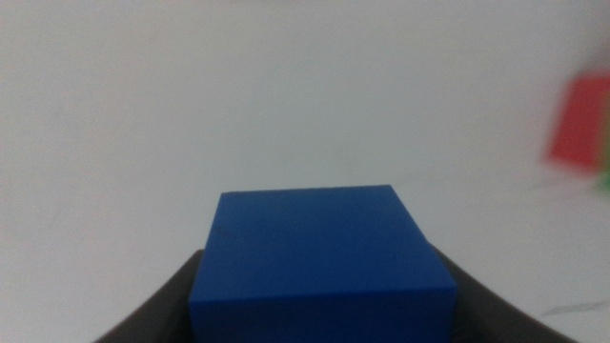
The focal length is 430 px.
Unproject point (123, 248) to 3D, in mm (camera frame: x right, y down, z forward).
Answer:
(-123, 49, 286)

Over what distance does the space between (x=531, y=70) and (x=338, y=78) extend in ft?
0.376

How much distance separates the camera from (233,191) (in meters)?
0.277

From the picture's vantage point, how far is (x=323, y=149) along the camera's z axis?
0.272 metres

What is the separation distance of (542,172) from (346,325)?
0.716 feet

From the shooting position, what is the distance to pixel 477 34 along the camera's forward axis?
256 mm

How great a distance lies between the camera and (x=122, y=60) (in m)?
0.263

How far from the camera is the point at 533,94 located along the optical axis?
10.27 inches

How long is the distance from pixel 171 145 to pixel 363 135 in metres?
0.122

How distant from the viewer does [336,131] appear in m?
0.270

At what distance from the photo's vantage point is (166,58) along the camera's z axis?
10.35 inches

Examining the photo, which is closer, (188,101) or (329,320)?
(329,320)

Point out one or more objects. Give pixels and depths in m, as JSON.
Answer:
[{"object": "red cube", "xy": [579, 120], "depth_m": 0.262}, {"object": "blue cube", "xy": [319, 257], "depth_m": 0.116}]

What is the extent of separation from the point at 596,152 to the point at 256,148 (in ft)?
0.687

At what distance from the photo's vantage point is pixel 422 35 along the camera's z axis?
25.8 centimetres

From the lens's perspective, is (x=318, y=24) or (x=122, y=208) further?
(x=122, y=208)

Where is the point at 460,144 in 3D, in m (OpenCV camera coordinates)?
(0.094, -0.018, 0.269)

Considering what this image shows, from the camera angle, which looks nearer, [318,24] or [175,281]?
[175,281]
